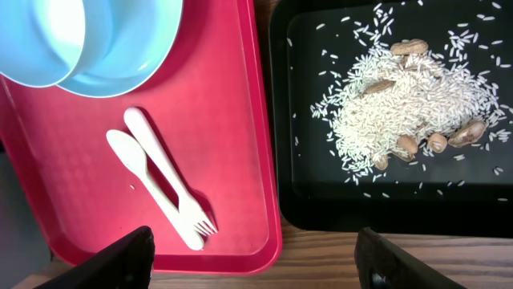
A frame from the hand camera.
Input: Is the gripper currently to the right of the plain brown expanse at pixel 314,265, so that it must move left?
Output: nope
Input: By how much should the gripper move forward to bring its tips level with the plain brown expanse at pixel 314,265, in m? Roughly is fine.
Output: roughly 0.13 m
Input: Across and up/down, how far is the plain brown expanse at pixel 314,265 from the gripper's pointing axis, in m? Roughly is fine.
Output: right: 0.06 m, down: 0.16 m
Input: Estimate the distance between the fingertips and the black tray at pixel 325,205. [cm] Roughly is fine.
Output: roughly 17 cm
